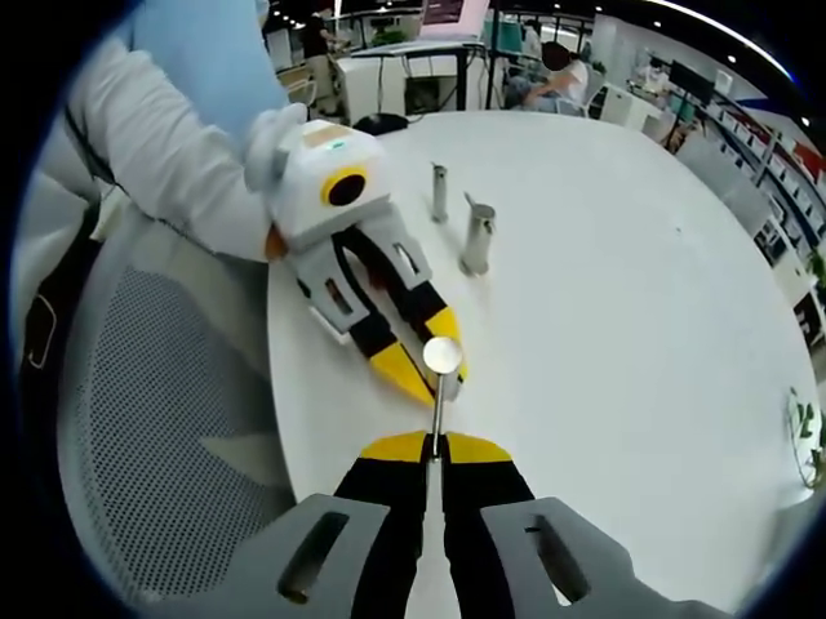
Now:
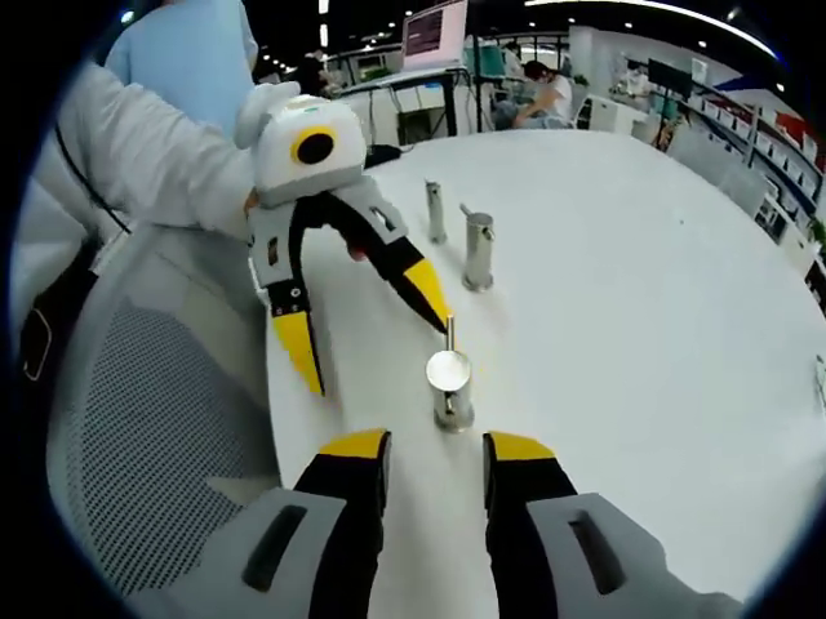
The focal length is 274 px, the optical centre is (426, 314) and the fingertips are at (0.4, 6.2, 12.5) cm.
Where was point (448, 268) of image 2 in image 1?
[446, 250]
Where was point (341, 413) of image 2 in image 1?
[341, 378]
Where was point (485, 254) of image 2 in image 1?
[484, 244]
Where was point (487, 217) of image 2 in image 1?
[490, 210]
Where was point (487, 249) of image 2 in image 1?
[486, 240]
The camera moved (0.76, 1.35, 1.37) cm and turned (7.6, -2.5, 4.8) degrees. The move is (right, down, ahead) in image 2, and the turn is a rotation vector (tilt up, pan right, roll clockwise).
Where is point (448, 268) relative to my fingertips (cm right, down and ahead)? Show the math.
Match in image 1: (446, 250)
Lens distortion: small
Without the rotation = (446, 250) rotated by (-7.6, 2.5, -4.8) degrees = (454, 285)
Parallax in y = 285 − 268 = 17 px
Pixels from centre = 285 − 314 = -29 px
Depth = (focal length × move down − pixels from centre × move ahead) ÷ parallax = (274 × 1.35 − (-29) × 1.37) ÷ 17 = (369.9 − (-39.73)) ÷ 17 = 409.63 ÷ 17 = 24.1 cm
Right of the camera = (x − centre x) × depth ÷ focal length = (448 − 426) × 24.1 ÷ 274 = 1.9 cm
Down from the camera = (y − centre y) × depth ÷ focal length = (268 − 314) × 24.1 ÷ 274 = -4.0 cm
From the fingertips = (right, down, depth) − fingertips = (1.9, -4.0, 24.1) − (0.4, 6.2, 12.5) = (1.5, -10.2, 11.6) cm
Between the fingers? no
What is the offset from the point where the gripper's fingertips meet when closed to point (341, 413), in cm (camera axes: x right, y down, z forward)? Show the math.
Match in image 1: (341, 378)
Lens distortion: too large to triangulate
Depth ≈ 17.2 cm
Right of the camera ≈ -5.9 cm
Down from the camera ≈ 6.8 cm
From the fingertips = (right, down, depth) − fingertips = (-5.9, 6.8, 17.2) − (0.4, 6.2, 12.5) = (-6.3, 0.6, 4.7) cm
Between the fingers? no
